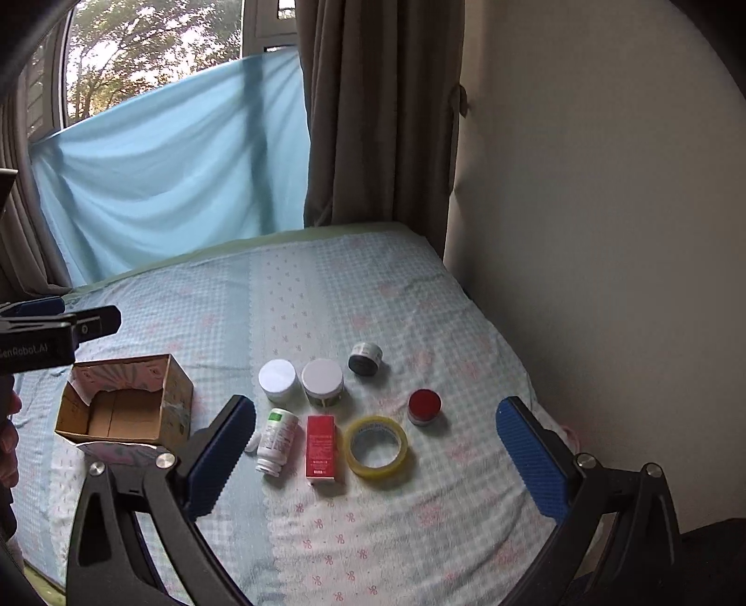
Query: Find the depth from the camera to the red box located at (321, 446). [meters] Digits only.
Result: 0.384
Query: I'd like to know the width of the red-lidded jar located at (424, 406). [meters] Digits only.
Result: 0.053
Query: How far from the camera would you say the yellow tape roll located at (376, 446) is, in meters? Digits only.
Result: 0.420
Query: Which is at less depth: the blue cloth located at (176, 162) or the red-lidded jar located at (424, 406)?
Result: red-lidded jar
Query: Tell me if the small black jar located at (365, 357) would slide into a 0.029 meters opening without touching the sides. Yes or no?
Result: no
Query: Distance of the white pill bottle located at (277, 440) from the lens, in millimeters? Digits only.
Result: 381
